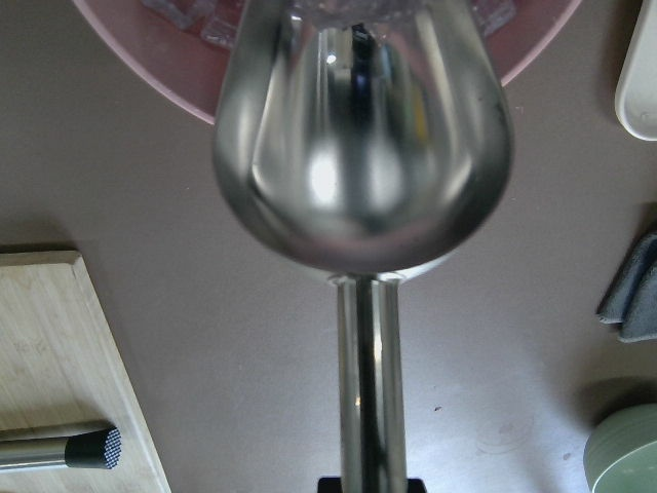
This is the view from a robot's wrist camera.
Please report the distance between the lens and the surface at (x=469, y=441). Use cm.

That's 49.1 centimeters.

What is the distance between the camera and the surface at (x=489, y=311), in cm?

Maybe 38.9 centimeters.

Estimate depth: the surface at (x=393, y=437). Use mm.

102 millimeters.

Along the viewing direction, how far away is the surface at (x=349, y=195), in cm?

11.2 centimeters from the camera.

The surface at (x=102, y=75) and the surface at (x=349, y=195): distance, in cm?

They're about 21.6 centimeters apart.

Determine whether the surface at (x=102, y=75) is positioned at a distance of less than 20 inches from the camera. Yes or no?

yes

